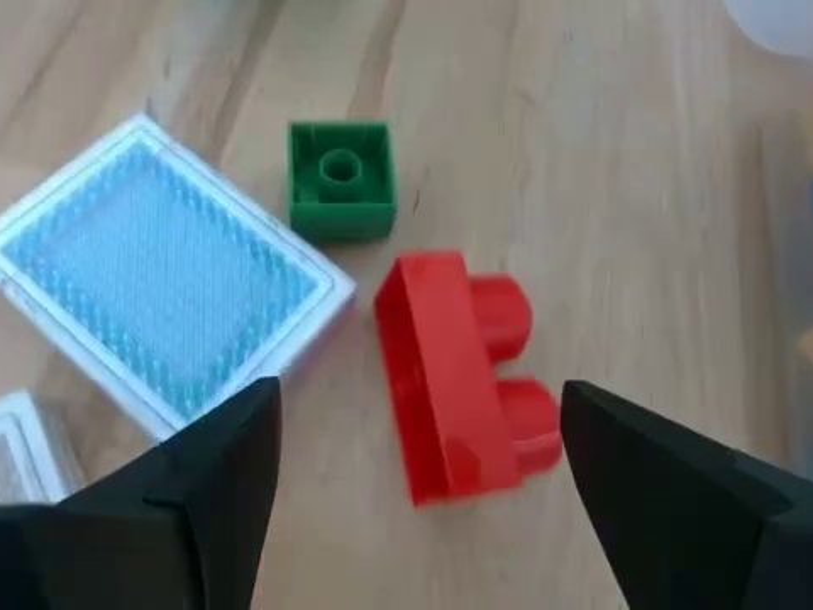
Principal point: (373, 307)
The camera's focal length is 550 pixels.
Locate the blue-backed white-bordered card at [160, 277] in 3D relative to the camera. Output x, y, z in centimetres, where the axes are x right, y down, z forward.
[-6.0, -0.9, 15.3]
